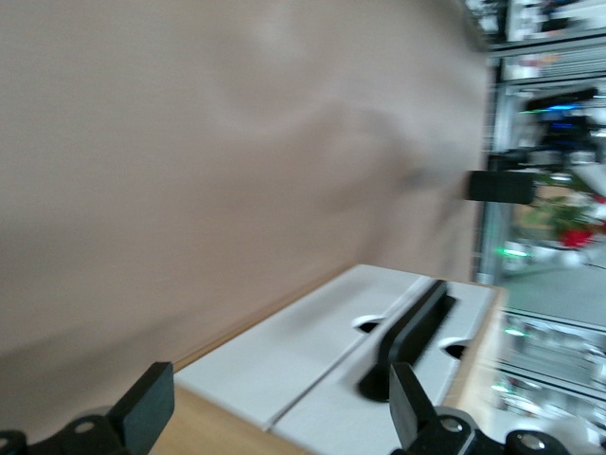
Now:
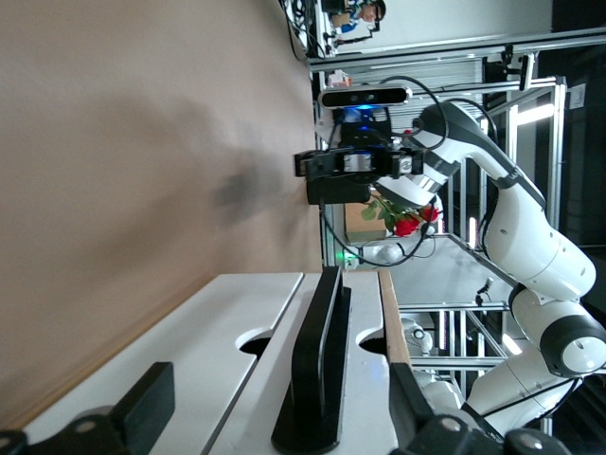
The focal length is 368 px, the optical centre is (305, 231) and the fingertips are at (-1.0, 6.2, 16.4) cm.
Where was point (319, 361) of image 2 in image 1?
[393, 348]
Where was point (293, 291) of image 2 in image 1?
[407, 291]
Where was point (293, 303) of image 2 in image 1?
[404, 301]
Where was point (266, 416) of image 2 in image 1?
[359, 372]
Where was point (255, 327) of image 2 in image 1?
[369, 313]
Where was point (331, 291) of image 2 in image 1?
[426, 300]
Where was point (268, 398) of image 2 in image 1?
[363, 362]
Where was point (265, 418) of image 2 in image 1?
[357, 372]
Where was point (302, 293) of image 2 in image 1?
[415, 294]
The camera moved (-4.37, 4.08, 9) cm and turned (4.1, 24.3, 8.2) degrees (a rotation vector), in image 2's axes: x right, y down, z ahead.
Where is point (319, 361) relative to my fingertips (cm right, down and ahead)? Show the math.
Same point in image 1: (393, 348)
Lens distortion: small
With the camera's turn undone = (393, 348) rotated by (-4.1, -24.3, -8.2) degrees = (253, 373)
Shift in x = 253 - 319 = -66 px
Pixels from centre = 253 - 305 = -52 px
Depth = (focal length · move right - pixels from centre · move ahead) / shift = (368 · (-4.37) - (-52) · 9) / (-66) = (-1608.16 - (-468)) / (-66) = -1140.16 / (-66) = 17.3 cm
Right of the camera = (x - centre x) · depth / focal length = (319 - 305) · 17.3 / 368 = 0.7 cm
Down from the camera = (y - centre y) · depth / focal length = (361 - 231) · 17.3 / 368 = 6.1 cm
Offset = (right, down, depth) - fingertips = (0.7, 6.1, 17.3) - (-1.0, 6.2, 16.4) = (1.7, -0.1, 0.9) cm
Would the fingertips close on that exact spot? maybe
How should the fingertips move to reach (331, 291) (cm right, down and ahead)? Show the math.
Same point in image 1: (426, 300)
Lens distortion: small
With the camera's turn undone = (426, 300) rotated by (-4.1, -24.3, -8.2) degrees = (277, 317)
Shift in x = 277 - 331 = -54 px
Pixels from centre = 277 - 305 = -28 px
Depth = (focal length · move right - pixels from centre · move ahead) / shift = (368 · (-4.37) - (-28) · 9) / (-54) = (-1608.16 - (-252)) / (-54) = -1356.16 / (-54) = 25.1 cm
Right of the camera = (x - centre x) · depth / focal length = (331 - 305) · 25.1 / 368 = 1.8 cm
Down from the camera = (y - centre y) · depth / focal length = (291 - 231) · 25.1 / 368 = 4.1 cm
Offset = (right, down, depth) - fingertips = (1.8, 4.1, 25.1) - (-1.0, 6.2, 16.4) = (2.8, -2.1, 8.7) cm
Would the fingertips close on that exact spot? no
